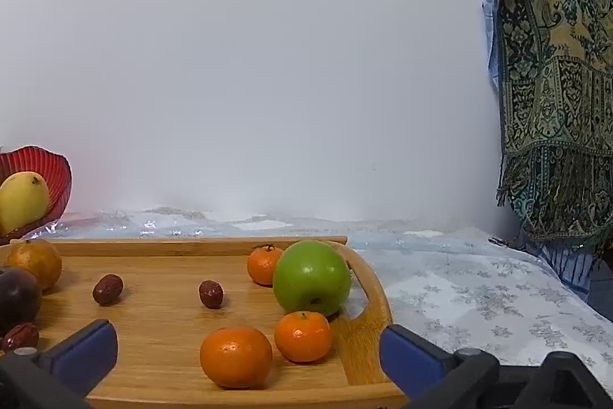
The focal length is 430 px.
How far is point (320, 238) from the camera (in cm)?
43.7
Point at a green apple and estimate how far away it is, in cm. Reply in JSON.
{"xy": [310, 273], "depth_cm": 29.0}
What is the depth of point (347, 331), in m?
0.280
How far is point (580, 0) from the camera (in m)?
0.445
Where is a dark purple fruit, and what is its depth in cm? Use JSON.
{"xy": [5, 297], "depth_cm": 26.9}
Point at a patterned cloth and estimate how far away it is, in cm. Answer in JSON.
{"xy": [592, 80], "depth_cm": 47.7}
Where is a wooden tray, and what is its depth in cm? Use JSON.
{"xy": [151, 315], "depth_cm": 32.2}
